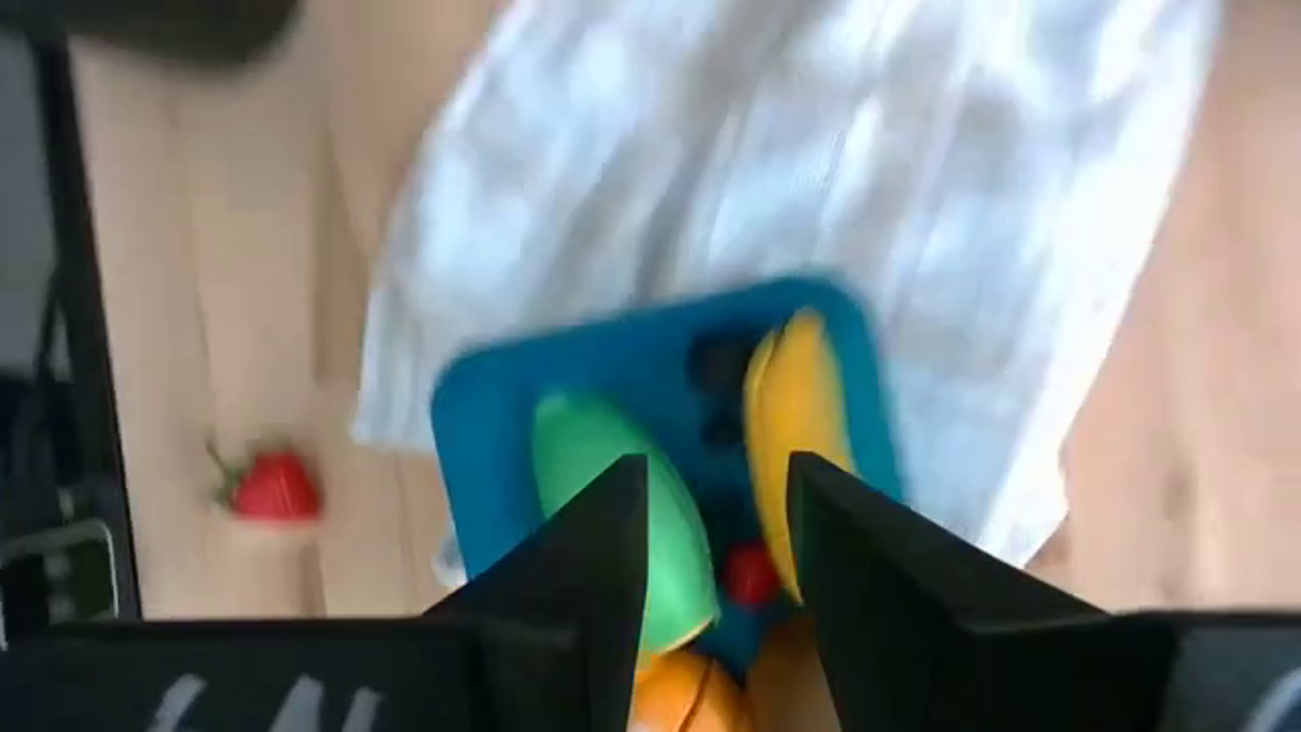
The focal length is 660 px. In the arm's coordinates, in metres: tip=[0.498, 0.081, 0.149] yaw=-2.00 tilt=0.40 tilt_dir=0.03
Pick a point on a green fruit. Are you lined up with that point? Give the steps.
Green fruit: at (584, 434)
Going straight down, the gripper lands at: (759, 424)
Gap right in the picture ≈ -0.056 m
Gap up in the picture ≈ -0.003 m
Picture right, in the arm's axes = (cos(yaw), sin(yaw)) = (cos(-2.00), sin(-2.00)) = (-0.416, -0.909)
Picture up, in the arm's axes = (-sin(yaw), cos(yaw)) = (0.909, -0.416)
Move = gap right · picture right + gap up · picture up = -0.056 · (-0.416, -0.909) + (-0.003) · (0.909, -0.416) = (0.021, 0.052) m
Goal = tip + move = (0.498, 0.081) + (0.021, 0.052) = (0.519, 0.133) m
Distance to move = √(0.021² + 0.052²) = 0.056 m
Lined up (within 0.02 m)? 0.056 ≥ 0.02, so no
